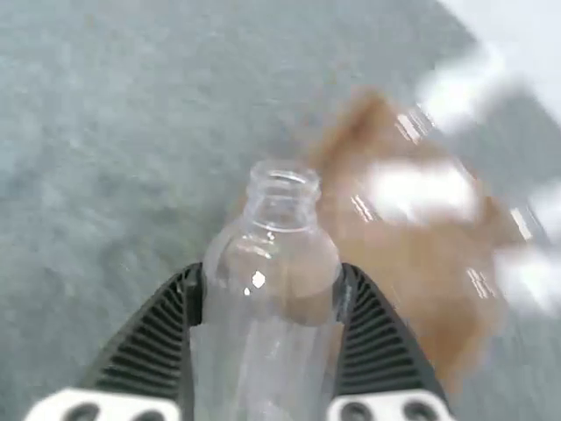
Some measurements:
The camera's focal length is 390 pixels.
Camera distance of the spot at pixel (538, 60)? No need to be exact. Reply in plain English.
0.35 meters.

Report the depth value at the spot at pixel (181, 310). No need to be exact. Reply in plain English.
I'd estimate 0.11 meters.

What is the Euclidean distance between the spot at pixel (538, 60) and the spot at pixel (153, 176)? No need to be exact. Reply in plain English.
My estimate is 0.34 meters.

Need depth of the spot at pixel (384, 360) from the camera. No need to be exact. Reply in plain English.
0.09 meters.

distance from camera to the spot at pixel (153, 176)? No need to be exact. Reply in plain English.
Its depth is about 0.27 meters.

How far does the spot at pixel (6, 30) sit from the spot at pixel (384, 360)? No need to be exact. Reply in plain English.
About 0.33 meters.

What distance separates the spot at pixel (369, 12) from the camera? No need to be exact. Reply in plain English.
0.36 meters.

